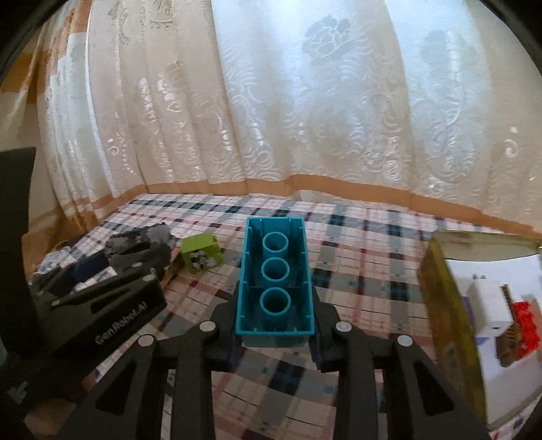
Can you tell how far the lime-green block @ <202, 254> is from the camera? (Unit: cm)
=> Somewhere near 21.9 centimetres.
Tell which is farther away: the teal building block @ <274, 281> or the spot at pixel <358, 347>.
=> the teal building block @ <274, 281>
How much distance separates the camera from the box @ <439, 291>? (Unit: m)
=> 0.129 metres from the camera.
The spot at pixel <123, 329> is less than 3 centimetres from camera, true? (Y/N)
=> N.
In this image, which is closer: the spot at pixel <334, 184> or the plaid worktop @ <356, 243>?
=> The plaid worktop @ <356, 243> is nearer the lens.
